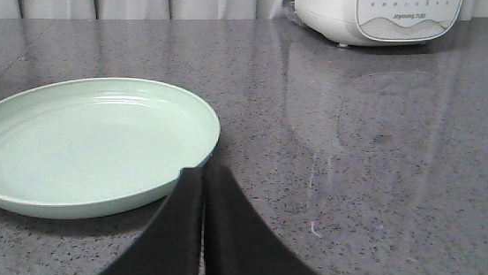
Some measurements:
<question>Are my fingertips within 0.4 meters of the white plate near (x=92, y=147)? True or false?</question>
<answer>True</answer>
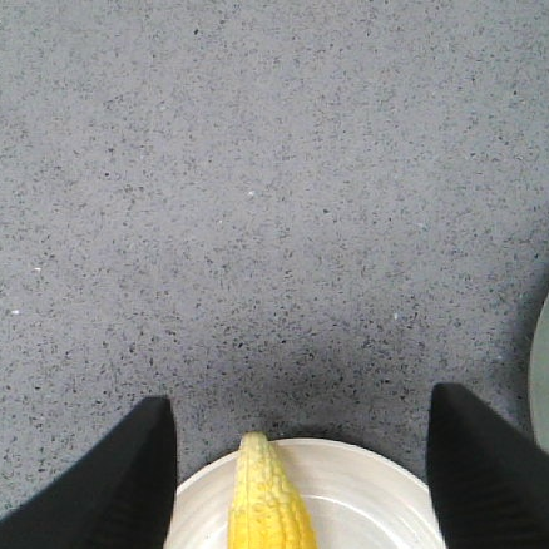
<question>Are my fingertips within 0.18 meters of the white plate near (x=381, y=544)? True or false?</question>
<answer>False</answer>
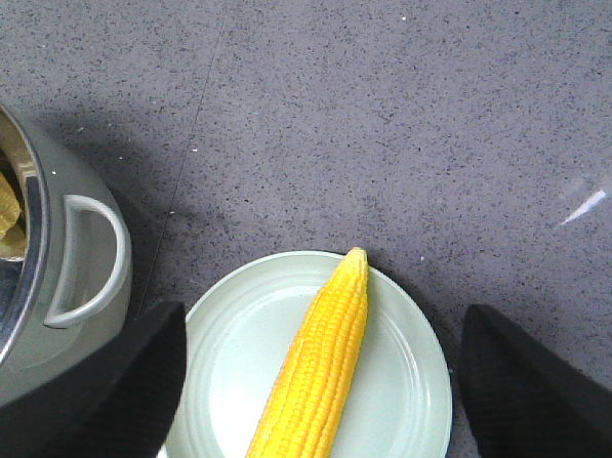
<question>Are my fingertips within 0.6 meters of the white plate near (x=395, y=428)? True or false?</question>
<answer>True</answer>
